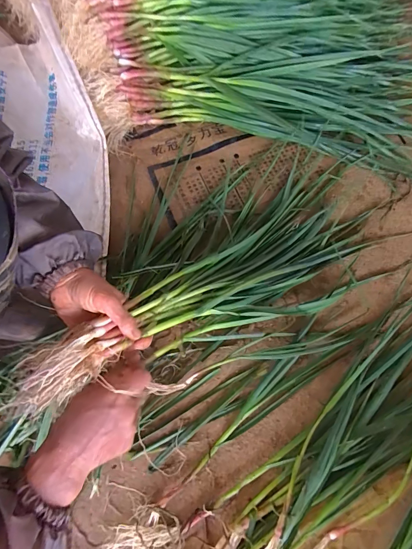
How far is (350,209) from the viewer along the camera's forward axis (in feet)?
1.935

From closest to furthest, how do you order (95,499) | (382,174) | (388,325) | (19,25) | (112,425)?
(112,425), (95,499), (388,325), (382,174), (19,25)

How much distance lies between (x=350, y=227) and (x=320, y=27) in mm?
411

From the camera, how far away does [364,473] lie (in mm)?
423

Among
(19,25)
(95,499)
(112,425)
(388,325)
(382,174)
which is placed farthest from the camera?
(19,25)

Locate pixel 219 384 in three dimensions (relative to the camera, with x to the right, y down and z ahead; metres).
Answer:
(0.026, 0.174, 0.496)

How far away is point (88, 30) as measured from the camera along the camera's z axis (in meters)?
0.620

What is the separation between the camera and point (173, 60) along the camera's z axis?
2.213ft

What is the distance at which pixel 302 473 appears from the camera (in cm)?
43.3

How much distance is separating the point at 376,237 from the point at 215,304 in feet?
1.112

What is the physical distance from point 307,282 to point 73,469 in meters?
0.419

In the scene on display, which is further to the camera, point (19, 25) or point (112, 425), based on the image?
point (19, 25)

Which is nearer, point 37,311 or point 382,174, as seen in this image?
point 37,311

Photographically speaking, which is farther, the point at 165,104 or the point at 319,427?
the point at 165,104

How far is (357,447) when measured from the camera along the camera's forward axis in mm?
433

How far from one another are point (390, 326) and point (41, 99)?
2.696 ft

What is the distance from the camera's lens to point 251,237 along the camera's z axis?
1.810ft

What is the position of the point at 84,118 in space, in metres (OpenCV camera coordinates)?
(-0.232, -0.304, 0.669)

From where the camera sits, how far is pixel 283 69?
0.644 m

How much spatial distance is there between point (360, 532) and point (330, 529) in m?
0.045

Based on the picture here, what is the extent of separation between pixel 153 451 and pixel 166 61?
28.21 inches

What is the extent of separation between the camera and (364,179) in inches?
23.94

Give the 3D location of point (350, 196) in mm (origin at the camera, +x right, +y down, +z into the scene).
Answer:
(279, -145, 599)
